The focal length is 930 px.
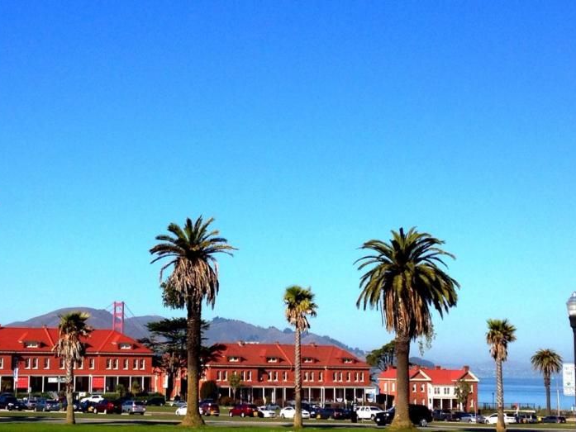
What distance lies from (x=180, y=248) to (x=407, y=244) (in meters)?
15.4

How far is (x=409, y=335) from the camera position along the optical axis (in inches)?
2423

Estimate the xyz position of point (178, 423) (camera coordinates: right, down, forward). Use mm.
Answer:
(-8134, 15493, 69158)

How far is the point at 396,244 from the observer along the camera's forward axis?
202 ft

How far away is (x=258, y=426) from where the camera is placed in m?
65.0

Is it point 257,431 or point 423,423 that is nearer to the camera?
point 257,431

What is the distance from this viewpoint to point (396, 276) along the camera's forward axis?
200ft

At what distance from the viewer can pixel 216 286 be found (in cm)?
6500

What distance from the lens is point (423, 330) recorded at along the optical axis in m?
61.4

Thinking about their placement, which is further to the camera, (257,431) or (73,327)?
(73,327)

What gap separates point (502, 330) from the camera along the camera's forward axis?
81075mm

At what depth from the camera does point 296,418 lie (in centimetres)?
6740

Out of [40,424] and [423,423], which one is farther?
[423,423]

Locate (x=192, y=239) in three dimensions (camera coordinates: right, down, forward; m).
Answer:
(-6.57, 1.60, 64.13)

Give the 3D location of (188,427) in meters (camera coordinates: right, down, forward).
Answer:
(-6.39, 13.64, 59.76)

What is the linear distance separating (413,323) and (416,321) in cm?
26

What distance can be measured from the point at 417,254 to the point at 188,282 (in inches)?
611

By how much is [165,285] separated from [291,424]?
1602 centimetres

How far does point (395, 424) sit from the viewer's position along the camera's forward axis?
61.3m

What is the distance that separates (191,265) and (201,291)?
6.21ft

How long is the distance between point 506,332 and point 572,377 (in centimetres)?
5385
